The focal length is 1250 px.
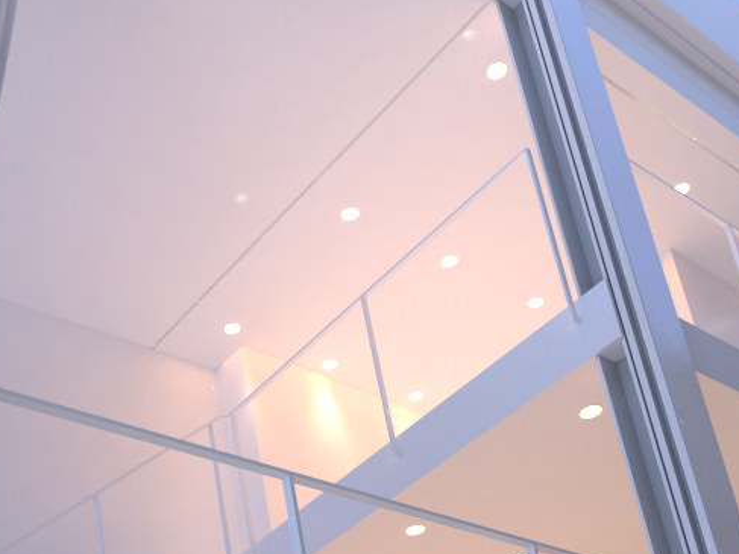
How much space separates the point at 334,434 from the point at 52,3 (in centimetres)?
190

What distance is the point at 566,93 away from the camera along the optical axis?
347 centimetres

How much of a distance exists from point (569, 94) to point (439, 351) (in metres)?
1.72

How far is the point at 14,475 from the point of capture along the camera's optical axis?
3909 millimetres

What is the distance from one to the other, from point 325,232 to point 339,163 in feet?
1.01

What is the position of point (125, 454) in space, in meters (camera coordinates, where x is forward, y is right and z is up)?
(4.28, -0.83, -0.59)

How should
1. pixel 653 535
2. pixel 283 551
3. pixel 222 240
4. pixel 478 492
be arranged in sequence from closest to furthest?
1. pixel 653 535
2. pixel 478 492
3. pixel 283 551
4. pixel 222 240

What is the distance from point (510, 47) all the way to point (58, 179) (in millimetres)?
1379

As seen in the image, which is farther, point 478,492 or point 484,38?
point 484,38

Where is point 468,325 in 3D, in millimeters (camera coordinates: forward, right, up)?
(4904, 374, -187)

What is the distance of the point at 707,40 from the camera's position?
4.35m

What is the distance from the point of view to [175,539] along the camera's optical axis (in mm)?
4189

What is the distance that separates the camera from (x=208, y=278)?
14.6 feet

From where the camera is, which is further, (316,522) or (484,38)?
(484,38)

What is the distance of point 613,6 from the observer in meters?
4.16

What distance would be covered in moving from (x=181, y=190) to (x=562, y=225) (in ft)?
4.41

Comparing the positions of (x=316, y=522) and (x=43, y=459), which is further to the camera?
(x=43, y=459)

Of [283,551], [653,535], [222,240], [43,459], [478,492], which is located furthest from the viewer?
[222,240]

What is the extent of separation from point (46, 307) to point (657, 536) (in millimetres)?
2439

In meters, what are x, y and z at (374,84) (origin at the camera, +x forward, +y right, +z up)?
(3.93, 0.01, 0.52)

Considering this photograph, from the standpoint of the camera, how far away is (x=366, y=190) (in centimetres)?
426

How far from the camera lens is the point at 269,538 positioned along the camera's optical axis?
3.80 m

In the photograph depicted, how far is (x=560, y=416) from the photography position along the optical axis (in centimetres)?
324
